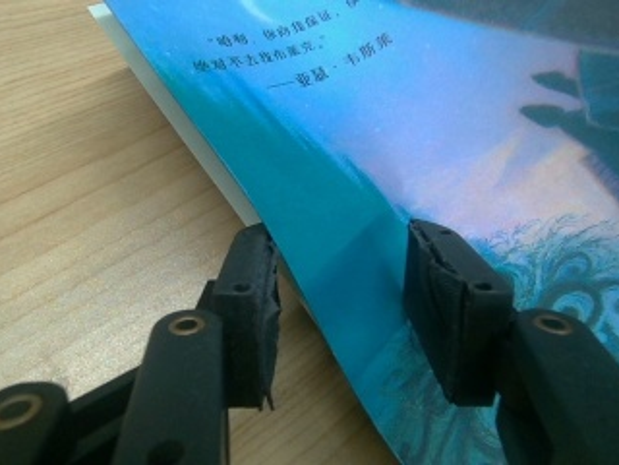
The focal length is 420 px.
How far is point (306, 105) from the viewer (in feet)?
0.51

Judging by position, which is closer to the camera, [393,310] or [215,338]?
[215,338]

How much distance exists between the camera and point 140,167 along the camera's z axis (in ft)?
0.48

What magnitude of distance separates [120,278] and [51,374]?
0.03 m

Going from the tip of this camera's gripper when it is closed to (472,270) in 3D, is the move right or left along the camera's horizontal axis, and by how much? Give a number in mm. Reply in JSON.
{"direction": "right", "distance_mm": 23}

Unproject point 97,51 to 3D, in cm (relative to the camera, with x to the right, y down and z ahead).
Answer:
(-8.4, -7.2, 16.2)

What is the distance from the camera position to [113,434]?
0.202 ft

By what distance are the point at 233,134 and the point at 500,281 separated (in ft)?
0.32

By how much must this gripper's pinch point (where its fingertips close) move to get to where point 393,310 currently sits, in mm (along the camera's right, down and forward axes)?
(16, 15, 2)

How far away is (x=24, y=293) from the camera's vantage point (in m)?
0.12

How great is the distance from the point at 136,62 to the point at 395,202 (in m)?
0.10

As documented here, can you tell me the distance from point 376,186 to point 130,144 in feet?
0.29

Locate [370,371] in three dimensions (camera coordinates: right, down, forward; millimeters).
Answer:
(15, 35, 106)

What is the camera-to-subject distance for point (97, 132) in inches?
5.87

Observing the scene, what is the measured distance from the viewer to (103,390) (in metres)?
0.06

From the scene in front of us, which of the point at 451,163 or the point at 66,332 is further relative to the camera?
the point at 451,163

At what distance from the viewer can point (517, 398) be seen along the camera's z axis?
2.73 inches

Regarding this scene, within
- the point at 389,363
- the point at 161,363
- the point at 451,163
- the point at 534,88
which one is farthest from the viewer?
the point at 534,88

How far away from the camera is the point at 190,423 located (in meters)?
0.05

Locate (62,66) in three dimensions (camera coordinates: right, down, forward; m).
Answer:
(-0.095, -0.063, 0.156)

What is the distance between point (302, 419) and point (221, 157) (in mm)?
83

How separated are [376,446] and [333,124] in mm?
110

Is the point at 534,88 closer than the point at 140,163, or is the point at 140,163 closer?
the point at 140,163

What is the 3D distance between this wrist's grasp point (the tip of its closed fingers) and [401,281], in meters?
0.02

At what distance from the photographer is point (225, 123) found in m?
0.14

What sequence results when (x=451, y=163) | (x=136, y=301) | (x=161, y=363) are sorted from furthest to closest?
1. (x=451, y=163)
2. (x=136, y=301)
3. (x=161, y=363)

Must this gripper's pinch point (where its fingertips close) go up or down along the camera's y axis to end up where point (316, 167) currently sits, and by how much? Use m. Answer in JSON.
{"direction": "up", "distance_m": 0.028}
